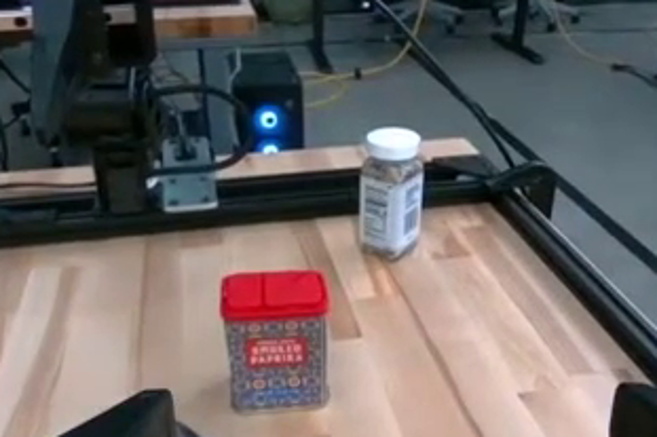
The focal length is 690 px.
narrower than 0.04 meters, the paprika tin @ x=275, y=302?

no

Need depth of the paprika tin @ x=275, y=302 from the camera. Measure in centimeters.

around 41 centimeters

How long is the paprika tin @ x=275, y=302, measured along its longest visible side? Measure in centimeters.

around 9 centimeters

